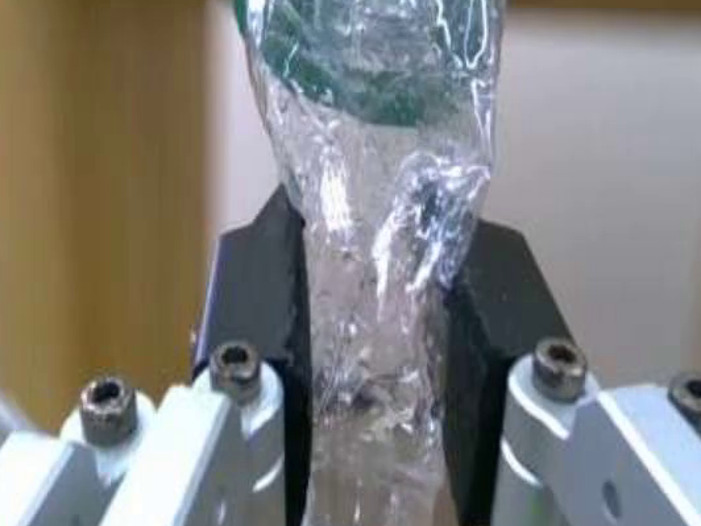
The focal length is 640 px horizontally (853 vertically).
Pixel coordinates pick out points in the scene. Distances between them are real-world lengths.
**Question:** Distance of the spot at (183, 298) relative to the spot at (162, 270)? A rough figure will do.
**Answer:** 2 in

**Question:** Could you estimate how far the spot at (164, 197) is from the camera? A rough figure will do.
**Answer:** 29 in

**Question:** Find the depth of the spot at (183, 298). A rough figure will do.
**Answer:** 31 in

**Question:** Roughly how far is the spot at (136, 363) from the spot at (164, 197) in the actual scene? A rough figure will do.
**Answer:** 6 in

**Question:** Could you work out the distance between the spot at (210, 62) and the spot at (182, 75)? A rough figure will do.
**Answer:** 2 in

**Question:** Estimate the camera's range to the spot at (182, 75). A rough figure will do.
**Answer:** 29 in

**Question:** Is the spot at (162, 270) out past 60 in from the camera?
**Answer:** no

